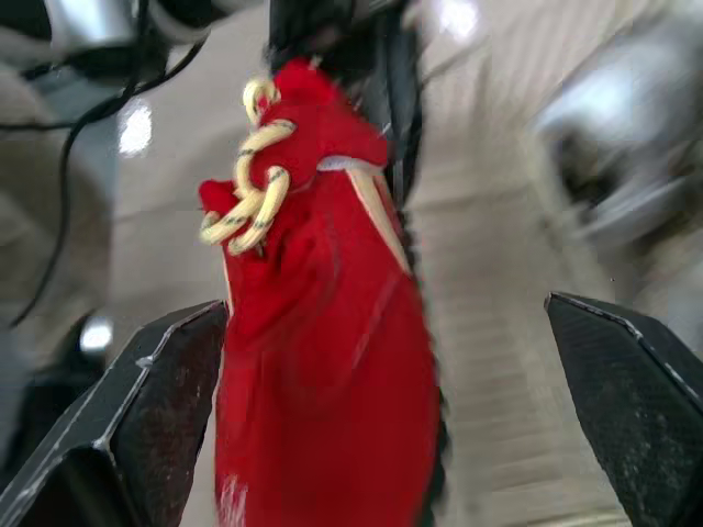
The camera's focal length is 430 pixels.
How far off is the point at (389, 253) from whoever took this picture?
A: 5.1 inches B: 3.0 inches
A
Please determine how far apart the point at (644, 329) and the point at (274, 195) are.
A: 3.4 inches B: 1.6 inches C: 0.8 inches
A
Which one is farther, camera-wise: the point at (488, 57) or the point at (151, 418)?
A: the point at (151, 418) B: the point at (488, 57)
B
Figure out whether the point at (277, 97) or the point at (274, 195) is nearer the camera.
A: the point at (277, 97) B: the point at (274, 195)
B
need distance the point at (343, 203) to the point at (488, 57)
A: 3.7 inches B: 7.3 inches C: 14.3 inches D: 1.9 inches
C
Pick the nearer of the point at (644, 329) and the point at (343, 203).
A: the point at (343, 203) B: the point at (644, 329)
B
